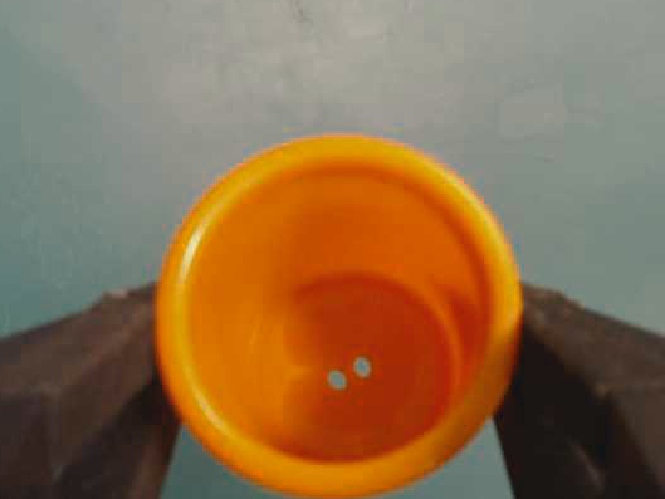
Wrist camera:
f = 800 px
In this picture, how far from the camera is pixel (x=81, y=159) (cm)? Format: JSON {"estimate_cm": 27.2}
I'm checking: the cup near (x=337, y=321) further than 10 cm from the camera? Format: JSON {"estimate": true}
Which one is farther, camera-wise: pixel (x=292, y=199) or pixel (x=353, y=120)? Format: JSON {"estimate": "pixel (x=353, y=120)"}
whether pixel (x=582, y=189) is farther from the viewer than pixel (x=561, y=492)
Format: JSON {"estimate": true}
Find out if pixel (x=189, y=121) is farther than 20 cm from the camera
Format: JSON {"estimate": true}
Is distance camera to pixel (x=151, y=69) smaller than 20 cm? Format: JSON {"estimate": false}
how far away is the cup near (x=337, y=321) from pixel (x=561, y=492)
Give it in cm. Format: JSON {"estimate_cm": 5.9}
